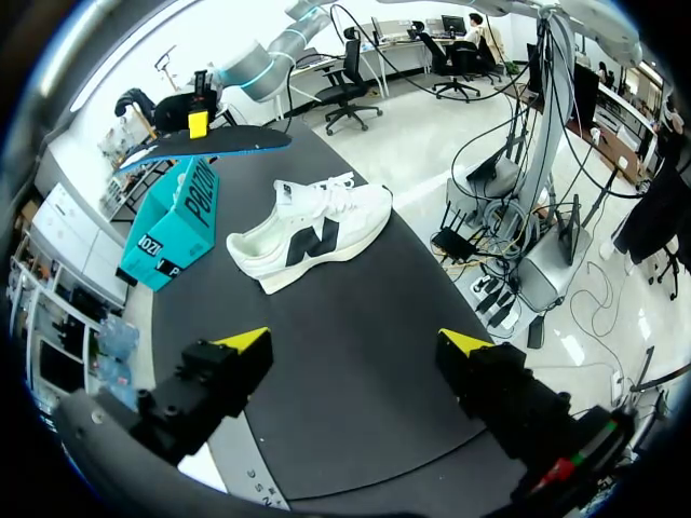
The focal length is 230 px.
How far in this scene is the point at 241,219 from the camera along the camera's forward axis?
53.9cm

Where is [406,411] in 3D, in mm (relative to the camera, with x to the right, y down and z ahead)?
(74, 208, 241)

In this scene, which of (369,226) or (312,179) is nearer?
(369,226)

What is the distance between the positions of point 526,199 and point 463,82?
3034 mm

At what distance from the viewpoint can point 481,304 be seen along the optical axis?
2.738ft

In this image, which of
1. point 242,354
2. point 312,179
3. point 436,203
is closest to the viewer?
point 242,354

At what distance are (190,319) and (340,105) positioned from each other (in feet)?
7.767

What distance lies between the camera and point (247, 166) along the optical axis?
70.3 centimetres

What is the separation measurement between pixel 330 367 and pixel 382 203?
0.274 metres

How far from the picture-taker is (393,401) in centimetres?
25.3

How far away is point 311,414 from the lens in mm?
266

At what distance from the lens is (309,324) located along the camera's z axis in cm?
34.6

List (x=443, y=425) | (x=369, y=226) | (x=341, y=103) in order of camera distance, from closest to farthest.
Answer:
(x=443, y=425) → (x=369, y=226) → (x=341, y=103)

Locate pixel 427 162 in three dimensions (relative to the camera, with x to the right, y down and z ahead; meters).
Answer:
(0.602, -0.720, 1.620)

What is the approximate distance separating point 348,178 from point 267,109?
10.547 ft

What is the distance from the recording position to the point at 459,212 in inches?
37.89

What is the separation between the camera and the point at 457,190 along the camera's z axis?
0.980 meters

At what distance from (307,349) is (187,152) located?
1.023ft

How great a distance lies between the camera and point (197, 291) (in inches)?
17.75

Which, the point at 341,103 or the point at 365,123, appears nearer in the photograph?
the point at 341,103

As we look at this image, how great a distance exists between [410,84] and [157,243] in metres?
3.687

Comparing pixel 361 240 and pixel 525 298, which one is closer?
pixel 361 240

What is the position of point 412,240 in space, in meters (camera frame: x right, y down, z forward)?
(0.106, -0.024, 0.378)
